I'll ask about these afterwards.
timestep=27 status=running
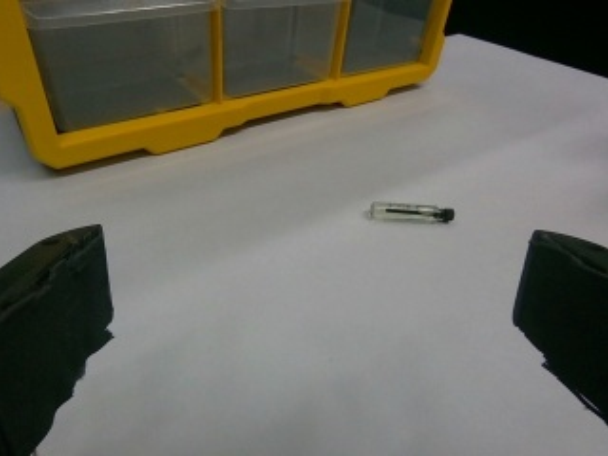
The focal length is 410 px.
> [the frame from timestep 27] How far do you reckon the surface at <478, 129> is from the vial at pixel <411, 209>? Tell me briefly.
Roughly 173 millimetres.
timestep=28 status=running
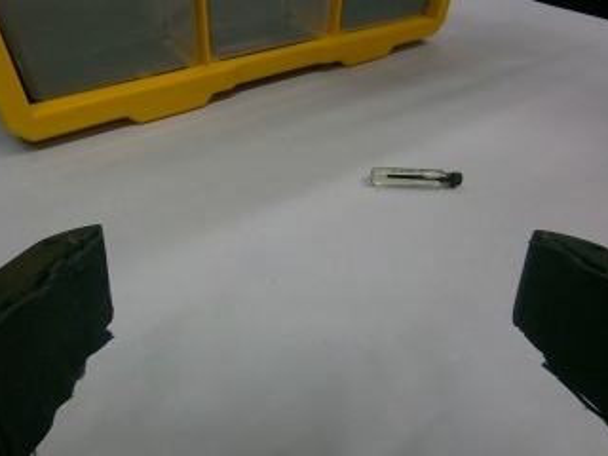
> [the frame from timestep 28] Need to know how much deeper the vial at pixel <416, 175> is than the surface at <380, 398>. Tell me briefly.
Approximately 92 millimetres.
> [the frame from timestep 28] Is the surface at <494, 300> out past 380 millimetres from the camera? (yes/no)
no
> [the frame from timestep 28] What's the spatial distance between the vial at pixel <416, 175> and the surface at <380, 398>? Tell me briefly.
Roughly 135 millimetres.
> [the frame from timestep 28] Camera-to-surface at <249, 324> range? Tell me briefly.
Depth: 169 millimetres.
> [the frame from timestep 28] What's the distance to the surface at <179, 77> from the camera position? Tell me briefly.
Approximately 280 millimetres.
